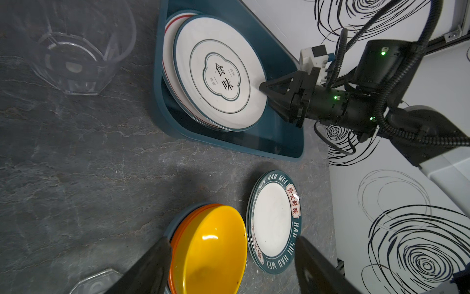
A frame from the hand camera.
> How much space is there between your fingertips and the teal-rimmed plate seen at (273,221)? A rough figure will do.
around 33 cm
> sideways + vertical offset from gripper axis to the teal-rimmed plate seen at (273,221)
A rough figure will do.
right: 10 cm, down: 23 cm
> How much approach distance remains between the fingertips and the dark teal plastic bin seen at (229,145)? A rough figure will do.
around 15 cm
